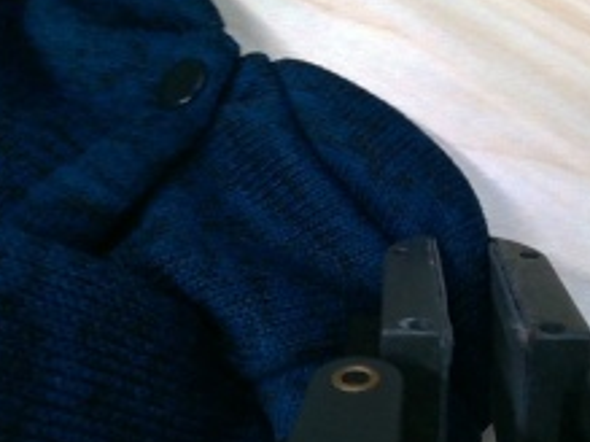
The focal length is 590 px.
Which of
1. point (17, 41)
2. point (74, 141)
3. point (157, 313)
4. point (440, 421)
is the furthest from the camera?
point (17, 41)

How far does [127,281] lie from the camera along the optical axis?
93 mm

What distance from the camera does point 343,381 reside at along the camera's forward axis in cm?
6.9

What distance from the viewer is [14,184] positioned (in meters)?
0.109

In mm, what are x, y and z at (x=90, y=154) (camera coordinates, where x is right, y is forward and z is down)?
(-35, 110, -11)

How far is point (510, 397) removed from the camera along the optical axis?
74 mm

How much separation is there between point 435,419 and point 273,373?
0.029m

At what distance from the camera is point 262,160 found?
0.357 ft

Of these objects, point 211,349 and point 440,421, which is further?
point 211,349

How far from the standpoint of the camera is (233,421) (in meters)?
0.094

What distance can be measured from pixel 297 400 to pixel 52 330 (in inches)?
1.39

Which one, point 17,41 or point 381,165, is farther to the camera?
point 17,41

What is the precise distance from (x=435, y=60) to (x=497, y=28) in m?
0.018

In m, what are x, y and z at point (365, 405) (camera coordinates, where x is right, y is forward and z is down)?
(0.008, 0.062, 0.020)

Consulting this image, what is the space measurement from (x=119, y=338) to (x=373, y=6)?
0.338ft

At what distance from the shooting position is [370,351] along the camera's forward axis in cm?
7.7

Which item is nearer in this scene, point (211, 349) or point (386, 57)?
point (211, 349)

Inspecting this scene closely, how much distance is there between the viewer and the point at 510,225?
11.8 cm

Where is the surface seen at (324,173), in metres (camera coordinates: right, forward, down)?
(0.006, 0.105, -0.008)

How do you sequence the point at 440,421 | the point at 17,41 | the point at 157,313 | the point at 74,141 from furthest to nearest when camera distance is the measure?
the point at 17,41 > the point at 74,141 > the point at 157,313 > the point at 440,421

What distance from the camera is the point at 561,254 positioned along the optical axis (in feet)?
0.372

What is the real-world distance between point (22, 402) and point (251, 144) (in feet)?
0.180

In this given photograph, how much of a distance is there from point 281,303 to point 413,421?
0.102 ft
